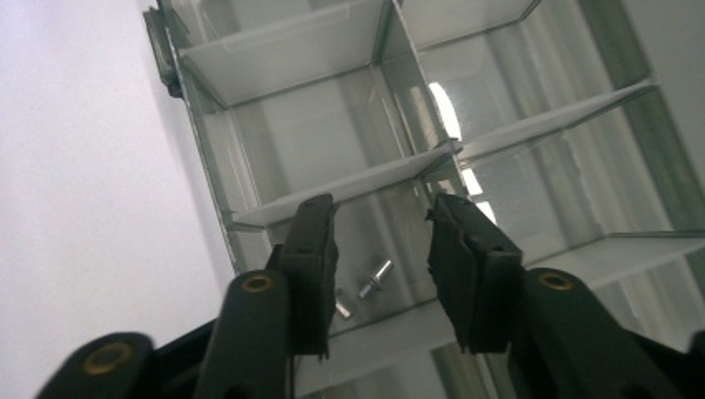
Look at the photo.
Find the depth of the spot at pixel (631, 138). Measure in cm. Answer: Around 14.5 centimetres.
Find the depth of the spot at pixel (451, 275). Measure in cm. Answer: Around 8.2 centimetres.
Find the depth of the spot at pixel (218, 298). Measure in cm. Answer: Around 13.4 centimetres.
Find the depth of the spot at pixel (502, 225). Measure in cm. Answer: Around 14.1 centimetres.
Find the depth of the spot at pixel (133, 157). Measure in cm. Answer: Around 13.8 centimetres.
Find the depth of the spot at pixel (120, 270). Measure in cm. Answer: Around 13.4 centimetres.
